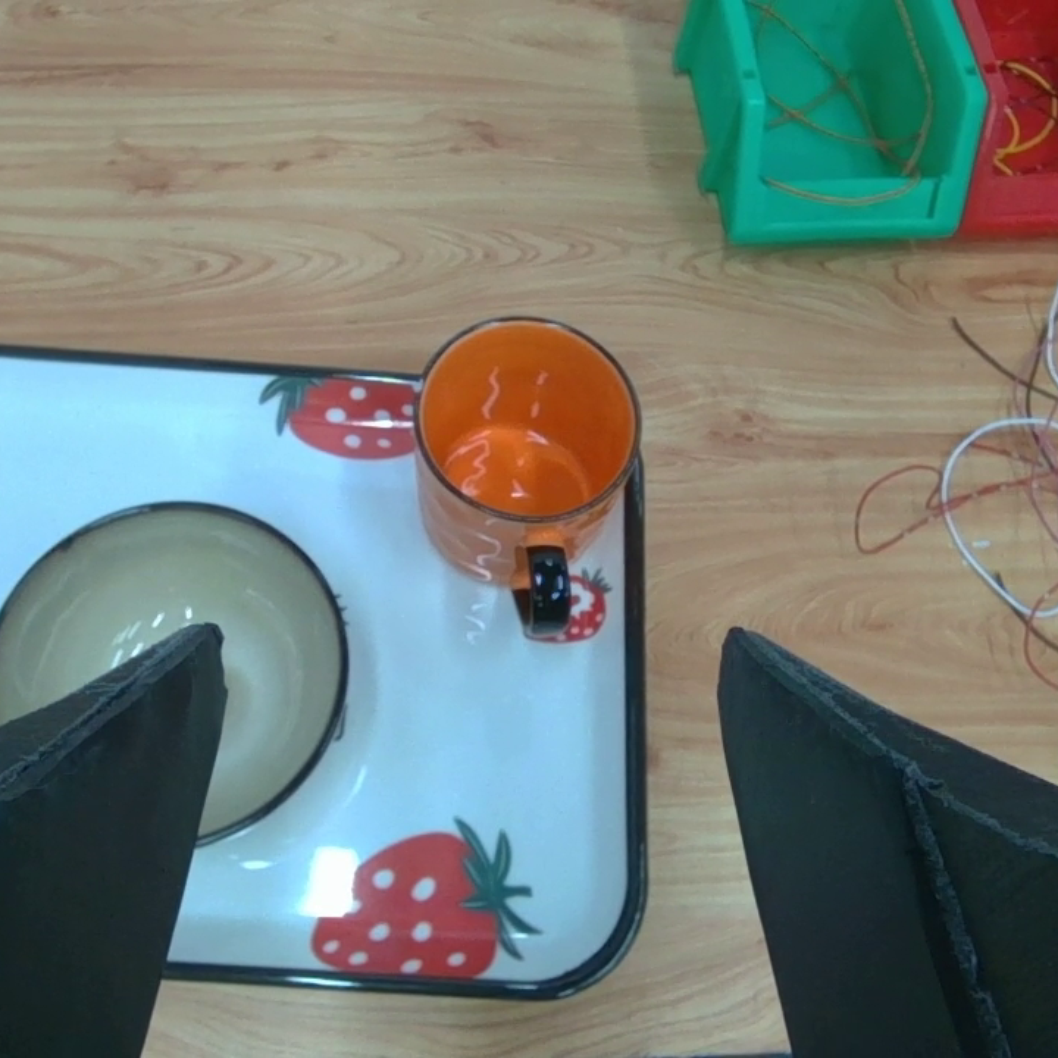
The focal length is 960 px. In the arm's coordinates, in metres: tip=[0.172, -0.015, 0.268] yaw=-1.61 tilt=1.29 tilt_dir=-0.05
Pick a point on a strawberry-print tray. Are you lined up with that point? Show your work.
Strawberry-print tray: at (440, 872)
Going straight down, the gripper lands at: (448, 845)
Error right in the image ≈ -0.004 m
Error up in the image ≈ -0.010 m
Image right, in the arm's axes = (cos(yaw), sin(yaw)) = (cos(-1.61), sin(-1.61)) = (-0.039, -0.999)
Image up, in the arm's axes = (-sin(yaw), cos(yaw)) = (0.999, -0.039)
Move = error right × image right + error up × image up = -0.004 × (-0.039, -0.999) + (-0.010) × (0.999, -0.039) = (-0.010, 0.004) m
Goal = tip + move = (0.172, -0.015) + (-0.010, 0.004) = (0.162, -0.011) m
Length of the move = √((-0.010)² + 0.004²) = 0.011 m
Lined up (within 0.02 m)? 0.011 < 0.02, so yes
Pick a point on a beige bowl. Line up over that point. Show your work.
Beige bowl: at (165, 567)
Going straight down, the gripper lands at: (448, 845)
Error right in the image ≈ -0.113 m
Error up in the image ≈ 0.097 m
Image right, in the arm's axes = (cos(yaw), sin(yaw)) = (cos(-1.61), sin(-1.61)) = (-0.039, -0.999)
Image up, in the arm's axes = (-sin(yaw), cos(yaw)) = (0.999, -0.039)
Move = error right × image right + error up × image up = -0.113 × (-0.039, -0.999) + 0.097 × (0.999, -0.039) = (0.101, 0.109) m
Goal = tip + move = (0.172, -0.015) + (0.101, 0.109) = (0.273, 0.094) m
Length of the move = √(0.101² + 0.109²) = 0.149 m
Lined up before moving (within 0.02 m)? 0.149 ≥ 0.02, so no
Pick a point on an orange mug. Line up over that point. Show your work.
Orange mug: at (525, 416)
Going straight down, the gripper lands at: (448, 845)
Error right in the image ≈ 0.032 m
Error up in the image ≈ 0.187 m
Image right, in the arm's axes = (cos(yaw), sin(yaw)) = (cos(-1.61), sin(-1.61)) = (-0.039, -0.999)
Image up, in the arm's axes = (-sin(yaw), cos(yaw)) = (0.999, -0.039)
Move = error right × image right + error up × image up = 0.032 × (-0.039, -0.999) + 0.187 × (0.999, -0.039) = (0.186, -0.039) m
Goal = tip + move = (0.172, -0.015) + (0.186, -0.039) = (0.358, -0.054) m
Length of the move = √(0.186² + (-0.039)²) = 0.190 m
Lined up before moving (within 0.02 m)? 0.190 ≥ 0.02, so no
